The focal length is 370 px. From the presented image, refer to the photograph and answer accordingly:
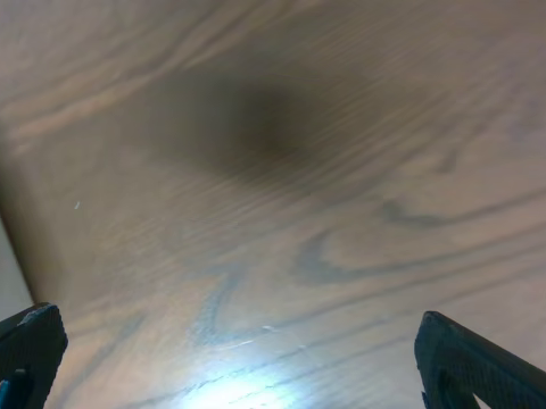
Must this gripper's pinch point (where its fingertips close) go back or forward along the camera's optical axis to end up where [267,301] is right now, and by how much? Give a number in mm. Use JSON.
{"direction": "forward", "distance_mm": 189}

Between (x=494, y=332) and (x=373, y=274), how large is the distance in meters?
0.089

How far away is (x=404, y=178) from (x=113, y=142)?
24.1 cm

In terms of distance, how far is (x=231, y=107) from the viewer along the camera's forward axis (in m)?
0.309

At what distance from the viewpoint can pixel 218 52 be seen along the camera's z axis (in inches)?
12.48

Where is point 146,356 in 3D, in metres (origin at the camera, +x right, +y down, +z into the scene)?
(-0.099, 0.119, 0.279)

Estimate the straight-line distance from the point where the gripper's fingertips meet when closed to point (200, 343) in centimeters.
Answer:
20.4

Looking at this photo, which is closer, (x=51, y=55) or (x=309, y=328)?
(x=309, y=328)

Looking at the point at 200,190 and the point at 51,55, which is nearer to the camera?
the point at 200,190

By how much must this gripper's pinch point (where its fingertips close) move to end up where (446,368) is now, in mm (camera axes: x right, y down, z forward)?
(48, 2, -8)

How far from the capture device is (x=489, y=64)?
307 mm

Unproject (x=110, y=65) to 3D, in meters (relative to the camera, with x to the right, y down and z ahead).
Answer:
(-0.146, -0.126, 0.319)

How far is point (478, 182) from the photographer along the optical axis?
0.959 ft

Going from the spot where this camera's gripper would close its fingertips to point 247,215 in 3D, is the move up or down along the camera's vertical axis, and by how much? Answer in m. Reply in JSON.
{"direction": "up", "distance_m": 0.026}

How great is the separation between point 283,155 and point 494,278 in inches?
6.99

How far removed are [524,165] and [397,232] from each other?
0.348 feet

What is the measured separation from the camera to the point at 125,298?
0.287m

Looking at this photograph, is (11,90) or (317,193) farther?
(11,90)

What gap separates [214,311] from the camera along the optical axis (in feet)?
0.930

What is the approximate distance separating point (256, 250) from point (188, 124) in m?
0.121

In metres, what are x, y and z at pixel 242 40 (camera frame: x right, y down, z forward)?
(-0.027, -0.143, 0.318)

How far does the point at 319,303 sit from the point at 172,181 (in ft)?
0.498

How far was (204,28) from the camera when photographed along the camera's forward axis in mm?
321

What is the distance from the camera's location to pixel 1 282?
10.41 inches

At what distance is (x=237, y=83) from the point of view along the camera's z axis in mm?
312
